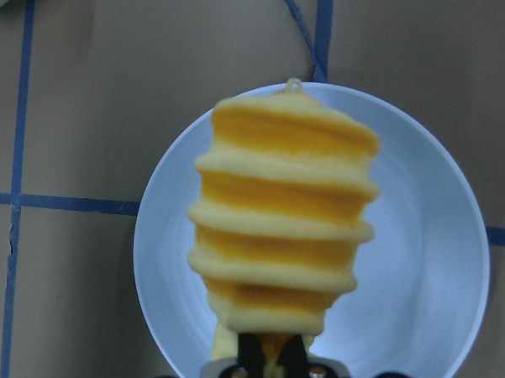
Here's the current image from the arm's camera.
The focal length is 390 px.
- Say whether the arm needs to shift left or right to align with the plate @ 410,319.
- Relative to the gripper, the plate @ 410,319 is on the right.
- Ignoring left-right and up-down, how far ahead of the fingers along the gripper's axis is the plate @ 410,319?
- Along where the gripper points, the separation between its tips and the plate @ 410,319 is 6.2 cm.
